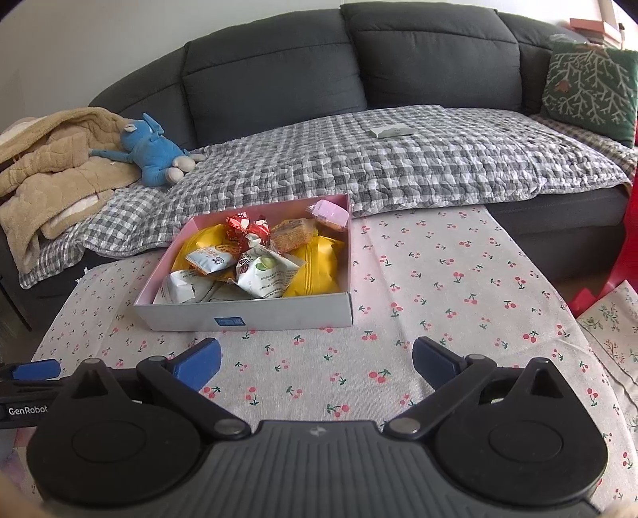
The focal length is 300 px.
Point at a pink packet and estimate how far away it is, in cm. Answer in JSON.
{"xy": [330, 210], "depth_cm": 32.8}
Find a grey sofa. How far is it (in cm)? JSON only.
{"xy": [278, 71], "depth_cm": 75.1}
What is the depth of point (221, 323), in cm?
29.4
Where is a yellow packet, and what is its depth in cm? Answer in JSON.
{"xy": [319, 262], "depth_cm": 30.0}
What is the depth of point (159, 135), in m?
0.698
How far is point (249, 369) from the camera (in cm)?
26.0
